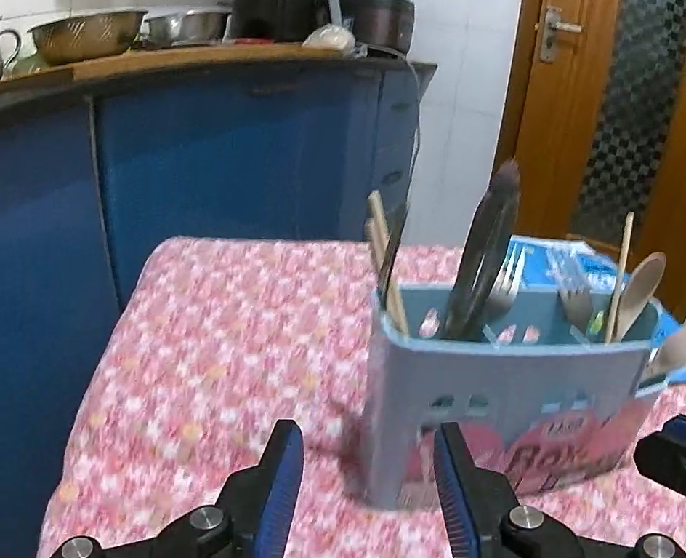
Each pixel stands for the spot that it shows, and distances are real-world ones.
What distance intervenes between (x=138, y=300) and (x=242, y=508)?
0.349 m

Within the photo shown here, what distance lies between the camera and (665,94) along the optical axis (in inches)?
41.27

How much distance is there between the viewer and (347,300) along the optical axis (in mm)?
413

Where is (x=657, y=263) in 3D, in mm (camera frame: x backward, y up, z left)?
(-238, 15, -202)

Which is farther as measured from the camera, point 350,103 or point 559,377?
point 350,103

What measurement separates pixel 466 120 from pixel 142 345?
54.95 inches

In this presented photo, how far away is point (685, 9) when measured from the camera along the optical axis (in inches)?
35.02

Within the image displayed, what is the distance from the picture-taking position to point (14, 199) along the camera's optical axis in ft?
1.229

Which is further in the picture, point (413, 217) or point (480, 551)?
point (413, 217)

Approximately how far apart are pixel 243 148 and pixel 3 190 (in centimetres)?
42.2

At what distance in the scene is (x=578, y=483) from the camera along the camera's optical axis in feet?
0.794

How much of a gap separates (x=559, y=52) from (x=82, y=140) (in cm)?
126.9

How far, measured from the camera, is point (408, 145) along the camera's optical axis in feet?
4.784

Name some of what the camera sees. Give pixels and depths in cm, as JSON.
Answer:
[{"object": "floral worktop", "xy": [202, 389], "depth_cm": 29.6}]

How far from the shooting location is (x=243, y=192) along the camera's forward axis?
76.4cm

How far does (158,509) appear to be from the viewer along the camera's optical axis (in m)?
0.212

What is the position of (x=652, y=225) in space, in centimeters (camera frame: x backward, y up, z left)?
(-124.0, 20.5, -103.1)

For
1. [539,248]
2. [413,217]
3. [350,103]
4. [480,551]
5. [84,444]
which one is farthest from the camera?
[413,217]
